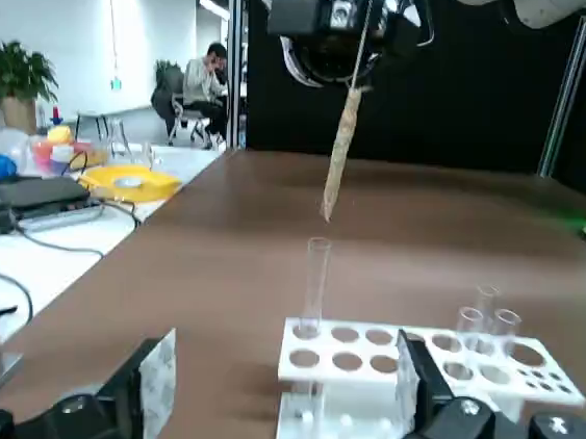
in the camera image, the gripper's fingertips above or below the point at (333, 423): Above
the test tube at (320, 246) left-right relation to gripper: Right
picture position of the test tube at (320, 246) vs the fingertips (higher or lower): Higher
